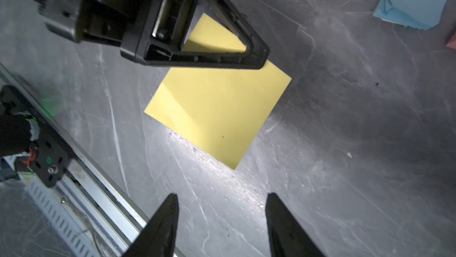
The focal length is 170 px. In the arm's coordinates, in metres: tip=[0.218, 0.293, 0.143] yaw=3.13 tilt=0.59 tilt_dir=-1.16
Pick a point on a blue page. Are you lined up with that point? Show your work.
Blue page: pixel (413, 0)
Spot straight below the gripper: (245, 154)
Offset right in the picture ≈ 0.171 m
Offset up in the picture ≈ 0.155 m
Picture right, in the arm's axes = (cos(yaw), sin(yaw)) = (cos(3.13), sin(3.13)) = (-1.000, 0.012)
Picture up, in the arm's axes = (-sin(yaw), cos(yaw)) = (-0.012, -1.000)
Move = offset right × picture right + offset up × picture up = 0.171 × (-1.000, 0.012) + 0.155 × (-0.012, -1.000) = (-0.173, -0.153) m
New position = tip + move = (0.218, 0.293) + (-0.173, -0.153) = (0.045, 0.140) m
Length of the move = √((-0.173)² + (-0.153)²) = 0.231 m
Lined up (within 0.02 m)? 0.231 ≥ 0.02, so no
